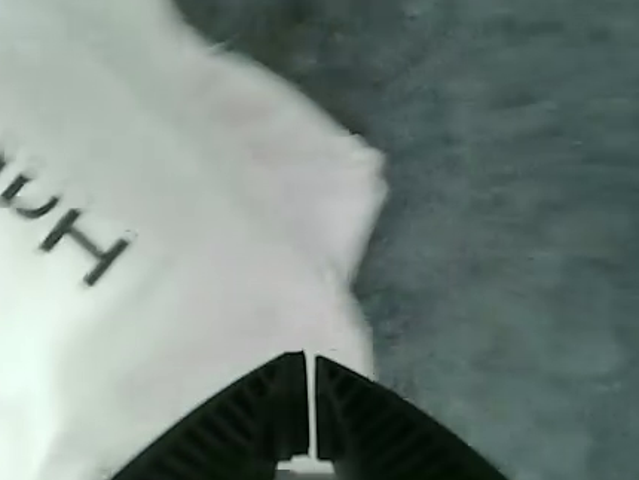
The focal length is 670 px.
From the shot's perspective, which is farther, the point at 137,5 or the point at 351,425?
the point at 137,5

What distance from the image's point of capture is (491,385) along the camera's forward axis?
0.646 feet

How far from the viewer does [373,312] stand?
0.20m

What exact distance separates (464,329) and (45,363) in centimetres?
11.7

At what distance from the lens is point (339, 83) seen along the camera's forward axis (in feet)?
0.61

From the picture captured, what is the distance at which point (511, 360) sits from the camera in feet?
0.64

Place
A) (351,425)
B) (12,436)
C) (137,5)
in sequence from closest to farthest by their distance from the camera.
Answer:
(351,425) < (137,5) < (12,436)

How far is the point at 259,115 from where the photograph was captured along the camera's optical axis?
0.564 feet

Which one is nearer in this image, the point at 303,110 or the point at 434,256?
the point at 303,110

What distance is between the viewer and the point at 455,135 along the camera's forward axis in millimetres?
187

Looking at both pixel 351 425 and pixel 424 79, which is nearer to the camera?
pixel 351 425

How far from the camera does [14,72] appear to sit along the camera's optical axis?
0.17 metres

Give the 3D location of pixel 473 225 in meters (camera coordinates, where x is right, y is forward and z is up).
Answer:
(0.044, 0.190, 0.004)

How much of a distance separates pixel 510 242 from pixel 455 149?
0.102ft

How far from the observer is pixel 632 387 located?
0.633ft

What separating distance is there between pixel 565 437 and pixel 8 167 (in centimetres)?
17.3

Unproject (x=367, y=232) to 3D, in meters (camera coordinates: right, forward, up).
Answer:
(0.014, 0.193, 0.002)

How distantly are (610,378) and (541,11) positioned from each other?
4.17 inches

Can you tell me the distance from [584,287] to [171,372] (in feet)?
0.39

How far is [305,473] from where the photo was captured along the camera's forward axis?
0.678 feet

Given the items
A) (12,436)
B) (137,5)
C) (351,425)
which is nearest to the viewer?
(351,425)

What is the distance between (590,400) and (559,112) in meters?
0.09

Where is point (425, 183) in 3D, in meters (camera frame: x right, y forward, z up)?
(0.030, 0.189, 0.016)
